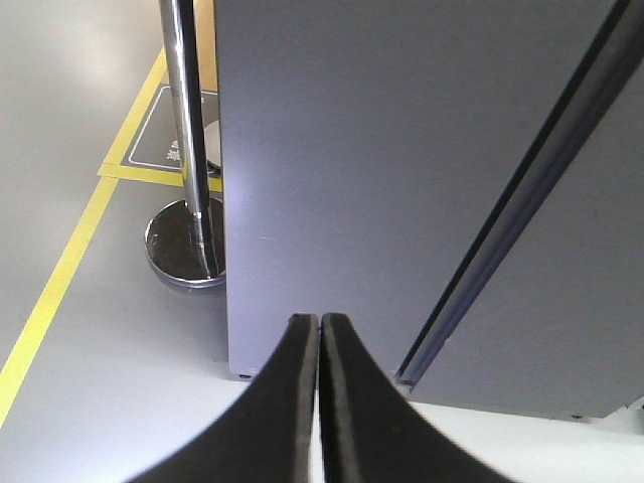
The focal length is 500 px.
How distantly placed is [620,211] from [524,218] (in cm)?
11.5

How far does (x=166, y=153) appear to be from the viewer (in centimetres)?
160.9

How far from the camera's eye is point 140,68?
6.175 feet

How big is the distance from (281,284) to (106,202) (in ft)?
2.822

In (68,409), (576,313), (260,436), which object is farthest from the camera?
(68,409)

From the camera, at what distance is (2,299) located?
1.240m

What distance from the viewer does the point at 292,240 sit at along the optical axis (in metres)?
0.743

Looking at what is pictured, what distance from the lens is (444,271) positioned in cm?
78.7

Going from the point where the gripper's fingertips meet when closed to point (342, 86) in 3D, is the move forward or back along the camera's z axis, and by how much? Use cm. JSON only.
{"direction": "forward", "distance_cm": 41.9}

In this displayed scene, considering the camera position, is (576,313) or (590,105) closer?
(590,105)

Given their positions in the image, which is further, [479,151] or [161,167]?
[161,167]

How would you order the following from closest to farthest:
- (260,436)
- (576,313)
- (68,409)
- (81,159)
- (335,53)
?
(260,436) → (335,53) → (576,313) → (68,409) → (81,159)

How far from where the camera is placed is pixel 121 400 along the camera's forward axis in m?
1.104

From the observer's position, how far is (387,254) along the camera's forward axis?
760 millimetres

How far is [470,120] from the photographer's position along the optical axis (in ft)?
1.861

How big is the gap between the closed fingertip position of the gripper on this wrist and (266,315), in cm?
80.8

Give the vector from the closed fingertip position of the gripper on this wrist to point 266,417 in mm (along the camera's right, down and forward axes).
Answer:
(-9, -2, -45)

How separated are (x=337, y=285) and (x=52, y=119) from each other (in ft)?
4.370

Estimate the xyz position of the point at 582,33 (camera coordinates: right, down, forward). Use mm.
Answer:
(247, -186, 484)

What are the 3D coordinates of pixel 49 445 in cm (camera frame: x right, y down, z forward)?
(-56.0, 44.4, 103.1)

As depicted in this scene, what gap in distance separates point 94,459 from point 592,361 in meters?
0.998

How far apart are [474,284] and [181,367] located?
27.88 inches

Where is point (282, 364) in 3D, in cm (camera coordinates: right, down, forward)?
(-0.8, 2.5, 9.2)

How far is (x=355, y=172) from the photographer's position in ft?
2.082

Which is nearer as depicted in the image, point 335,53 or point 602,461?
point 335,53

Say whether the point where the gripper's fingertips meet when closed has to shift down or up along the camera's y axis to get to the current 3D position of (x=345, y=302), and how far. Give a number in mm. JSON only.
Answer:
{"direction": "down", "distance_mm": 100}

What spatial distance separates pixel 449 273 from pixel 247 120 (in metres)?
0.407
